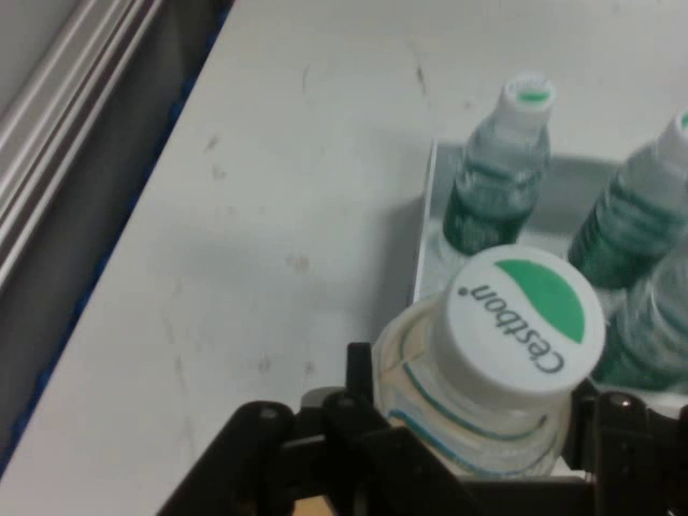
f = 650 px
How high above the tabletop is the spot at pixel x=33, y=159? 1.6 centimeters
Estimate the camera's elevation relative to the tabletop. 47.1 centimeters
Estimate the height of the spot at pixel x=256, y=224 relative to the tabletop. 0.0 centimeters
